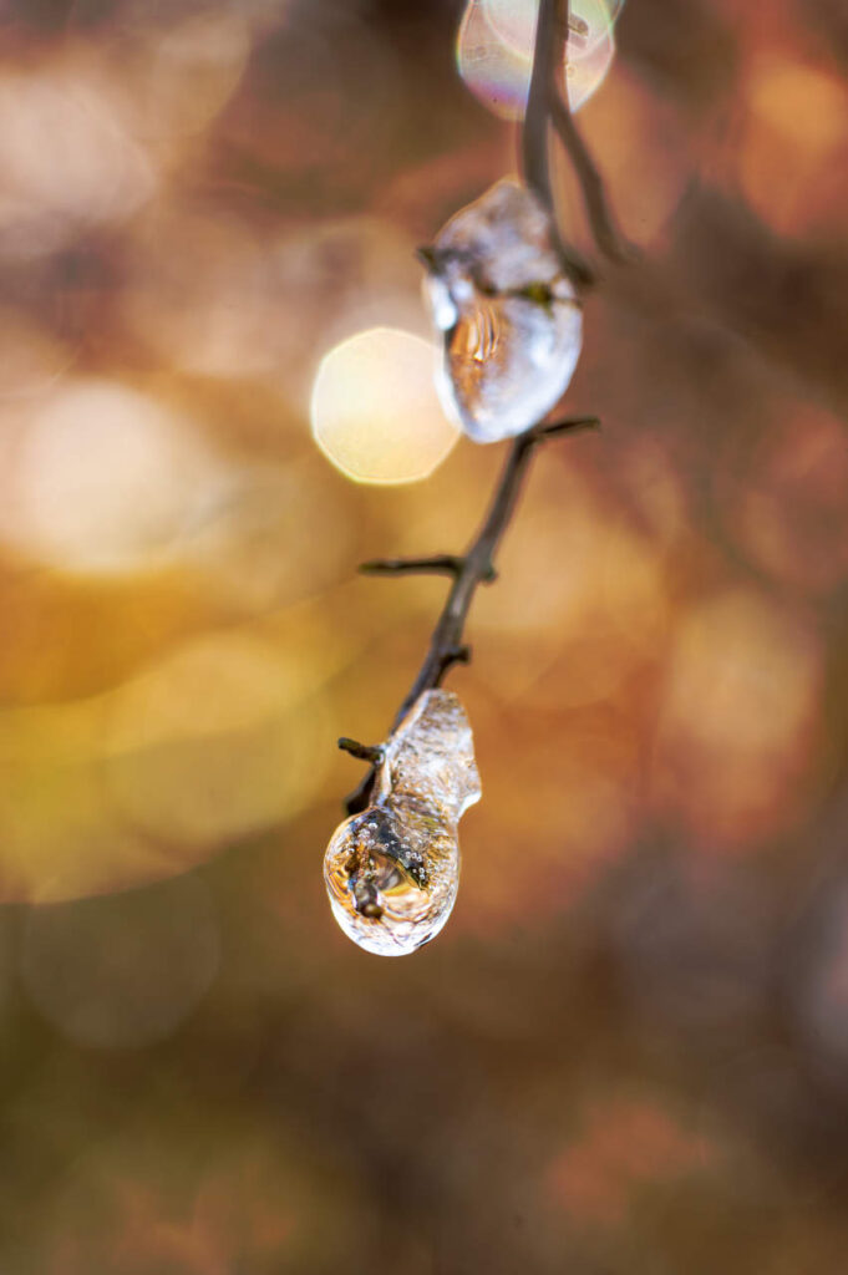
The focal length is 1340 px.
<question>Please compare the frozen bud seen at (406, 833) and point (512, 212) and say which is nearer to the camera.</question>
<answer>frozen bud seen at (406, 833)</answer>
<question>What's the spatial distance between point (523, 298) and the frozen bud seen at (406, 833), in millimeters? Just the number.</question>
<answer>39</answer>
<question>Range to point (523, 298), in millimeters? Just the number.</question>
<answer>94</answer>
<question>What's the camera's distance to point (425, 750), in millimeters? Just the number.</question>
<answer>86</answer>
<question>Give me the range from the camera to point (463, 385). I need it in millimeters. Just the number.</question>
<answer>94</answer>
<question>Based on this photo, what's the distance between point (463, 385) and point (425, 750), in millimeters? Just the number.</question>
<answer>26</answer>
